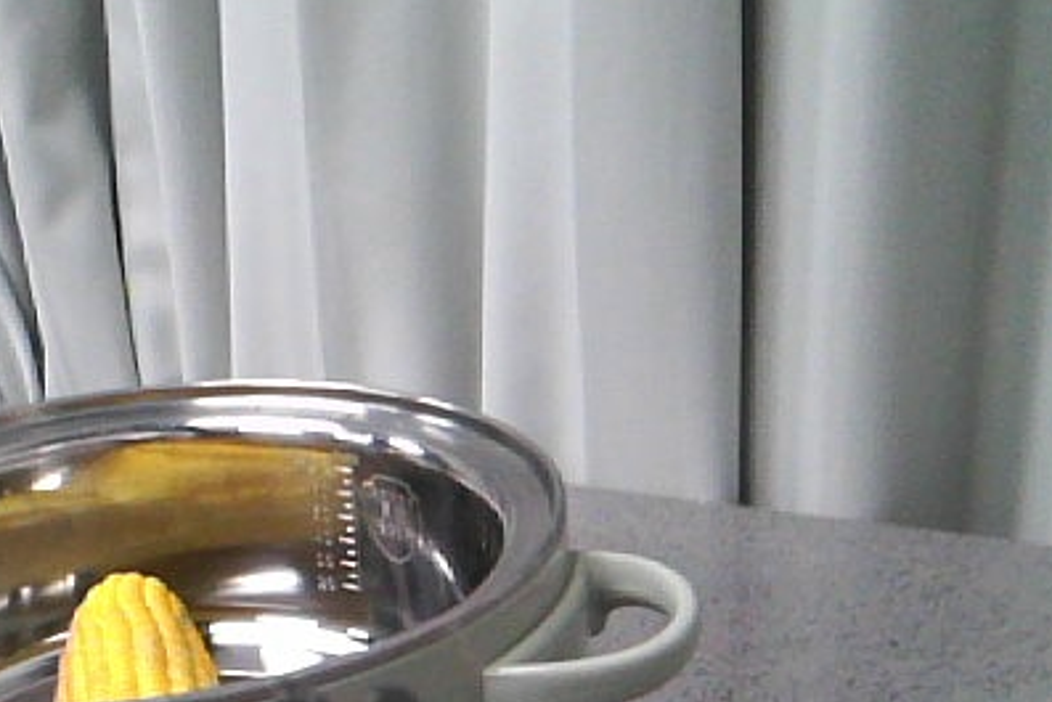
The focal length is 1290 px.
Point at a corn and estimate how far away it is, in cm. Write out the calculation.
Location: (133, 645)
Endpoints: (68, 643), (194, 627)
Size in the image = sqrt((194 - 68)^2 + (643 - 627)^2) = 127 px
True size: about 3.8 cm
Distance = focal length * true size / size in the image = 1290 * 3.8 / 127 = 38.6 cm
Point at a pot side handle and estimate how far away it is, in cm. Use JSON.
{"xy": [528, 695], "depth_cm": 28.7}
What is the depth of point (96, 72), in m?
0.875
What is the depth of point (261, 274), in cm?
81.9
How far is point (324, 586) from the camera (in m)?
0.484
